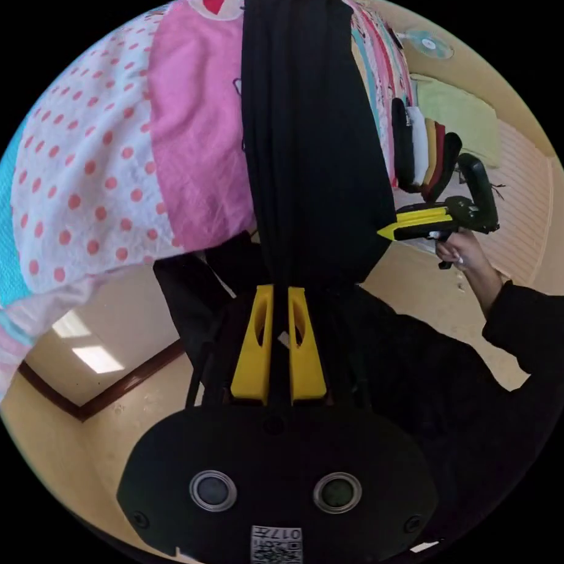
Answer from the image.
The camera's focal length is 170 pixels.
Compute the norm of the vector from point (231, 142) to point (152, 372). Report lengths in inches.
About 43.8 in apart.
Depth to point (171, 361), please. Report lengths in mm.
I'd say 783 mm.
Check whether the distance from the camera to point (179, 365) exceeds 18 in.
Yes.
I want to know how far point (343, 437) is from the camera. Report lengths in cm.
3.9 cm or so.
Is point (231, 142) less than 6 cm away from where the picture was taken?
No.
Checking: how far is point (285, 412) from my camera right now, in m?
0.047 m, roughly.
